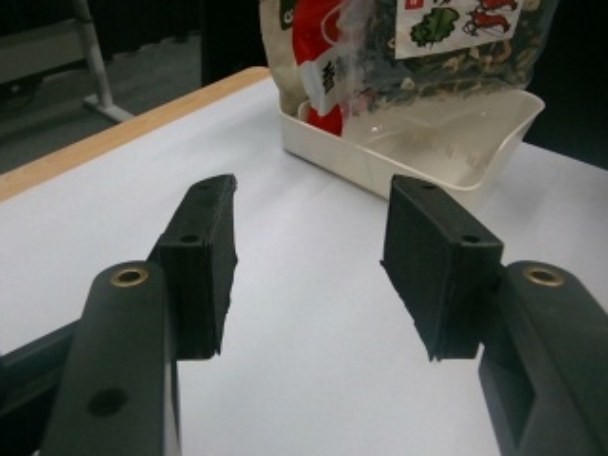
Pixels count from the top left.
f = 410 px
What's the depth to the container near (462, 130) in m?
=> 0.460 metres
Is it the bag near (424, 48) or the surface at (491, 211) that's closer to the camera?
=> the bag near (424, 48)
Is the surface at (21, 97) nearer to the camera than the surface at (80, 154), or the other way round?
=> the surface at (80, 154)
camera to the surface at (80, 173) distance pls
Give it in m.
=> 0.417 metres
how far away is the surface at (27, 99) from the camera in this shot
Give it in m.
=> 1.895 metres
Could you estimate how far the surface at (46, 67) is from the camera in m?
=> 1.606 metres
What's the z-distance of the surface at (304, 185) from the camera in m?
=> 0.427 metres
